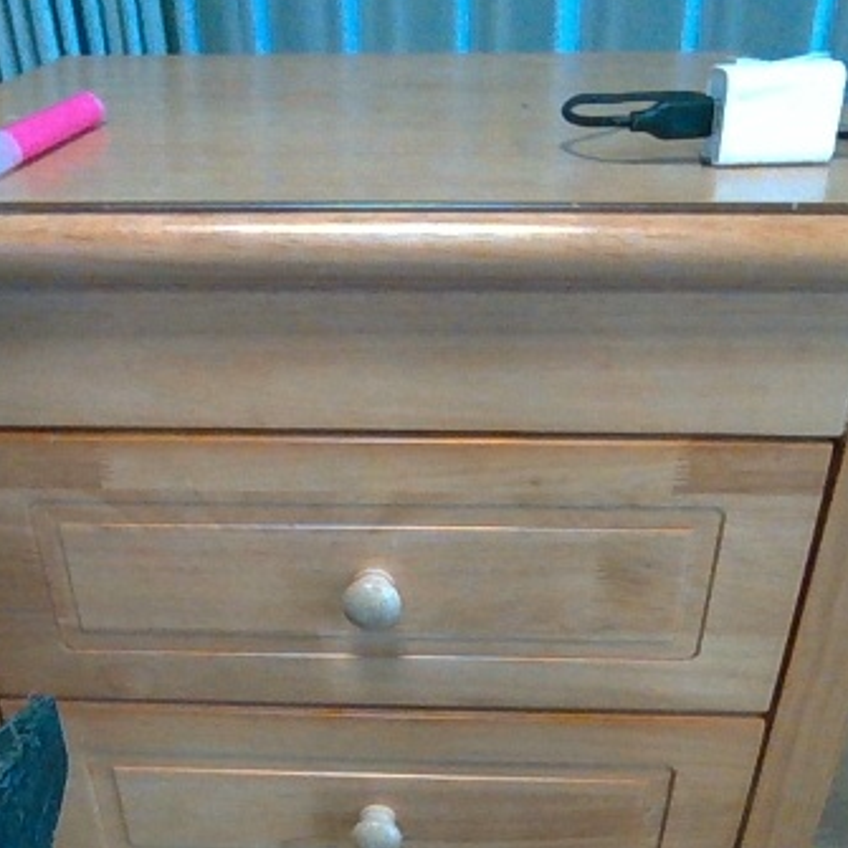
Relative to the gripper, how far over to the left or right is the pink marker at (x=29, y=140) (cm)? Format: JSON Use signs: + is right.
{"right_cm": -15.5}
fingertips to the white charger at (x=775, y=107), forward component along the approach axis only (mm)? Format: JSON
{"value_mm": 335}
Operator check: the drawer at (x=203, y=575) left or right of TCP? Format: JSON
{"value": "left"}
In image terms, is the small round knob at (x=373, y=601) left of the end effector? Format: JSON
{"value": true}
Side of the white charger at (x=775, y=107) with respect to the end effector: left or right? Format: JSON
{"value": "right"}
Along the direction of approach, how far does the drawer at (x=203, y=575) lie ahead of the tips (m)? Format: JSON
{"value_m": 0.294}
